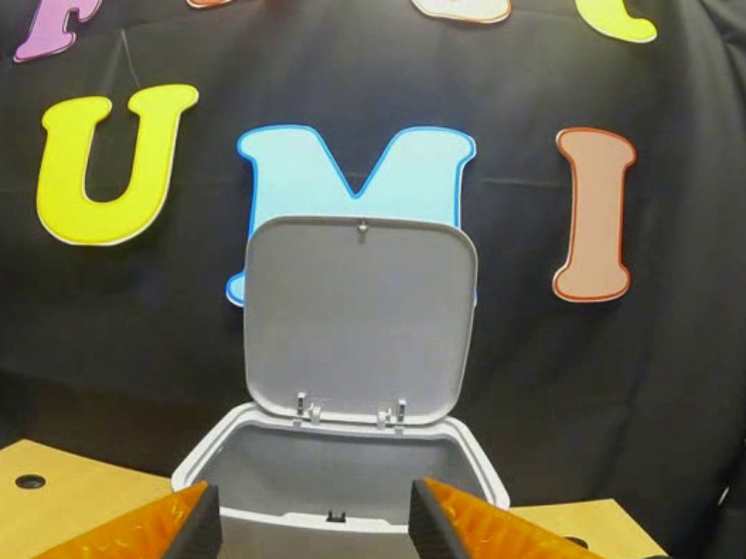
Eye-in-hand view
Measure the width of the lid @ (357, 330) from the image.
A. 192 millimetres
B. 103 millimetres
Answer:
A
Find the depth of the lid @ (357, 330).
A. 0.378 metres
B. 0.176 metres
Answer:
A
